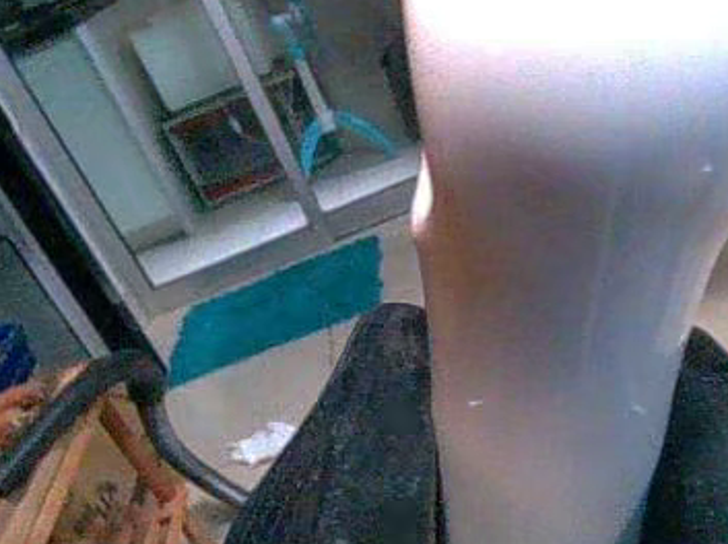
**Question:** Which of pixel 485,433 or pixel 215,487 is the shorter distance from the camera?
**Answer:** pixel 485,433

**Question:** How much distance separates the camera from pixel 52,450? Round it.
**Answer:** 81 cm

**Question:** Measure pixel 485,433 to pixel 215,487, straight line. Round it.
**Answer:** 117 cm

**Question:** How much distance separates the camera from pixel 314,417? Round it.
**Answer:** 7 cm

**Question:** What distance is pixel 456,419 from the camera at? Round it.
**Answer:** 6 cm

